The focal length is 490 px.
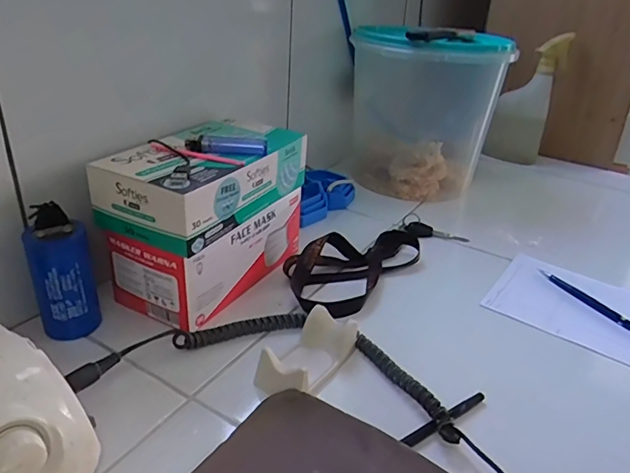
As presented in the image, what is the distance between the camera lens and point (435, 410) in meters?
0.383

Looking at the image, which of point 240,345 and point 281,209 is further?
point 281,209

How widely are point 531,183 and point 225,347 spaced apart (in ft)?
2.370

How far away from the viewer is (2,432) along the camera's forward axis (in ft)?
0.918

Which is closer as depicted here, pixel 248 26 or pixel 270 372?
pixel 270 372

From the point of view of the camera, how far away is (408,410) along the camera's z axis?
0.395m

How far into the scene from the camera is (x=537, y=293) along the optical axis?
569 millimetres

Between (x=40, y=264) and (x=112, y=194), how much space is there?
83mm

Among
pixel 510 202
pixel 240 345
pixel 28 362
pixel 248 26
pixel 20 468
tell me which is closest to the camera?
pixel 20 468

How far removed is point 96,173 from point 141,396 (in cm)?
19.4

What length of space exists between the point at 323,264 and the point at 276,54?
0.331m

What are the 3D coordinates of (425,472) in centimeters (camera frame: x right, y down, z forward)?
(7.7, 16.3, 34.1)

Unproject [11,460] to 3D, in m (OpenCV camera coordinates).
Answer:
(-0.166, 0.122, 0.269)

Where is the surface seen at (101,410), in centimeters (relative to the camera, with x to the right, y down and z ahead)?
(-16.6, 13.5, 38.3)

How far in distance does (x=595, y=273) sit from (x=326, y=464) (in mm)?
861

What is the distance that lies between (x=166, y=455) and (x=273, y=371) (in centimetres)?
9.9

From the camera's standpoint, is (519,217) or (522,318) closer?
(522,318)

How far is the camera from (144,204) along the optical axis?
416 millimetres

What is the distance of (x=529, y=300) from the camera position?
551mm

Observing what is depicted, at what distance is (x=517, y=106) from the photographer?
104.3 centimetres

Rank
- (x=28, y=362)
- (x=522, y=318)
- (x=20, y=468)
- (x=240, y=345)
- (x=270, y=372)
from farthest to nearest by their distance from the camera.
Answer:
(x=522, y=318), (x=240, y=345), (x=270, y=372), (x=28, y=362), (x=20, y=468)

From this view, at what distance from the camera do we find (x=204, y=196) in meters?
0.414

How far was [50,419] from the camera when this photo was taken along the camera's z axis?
0.302 metres
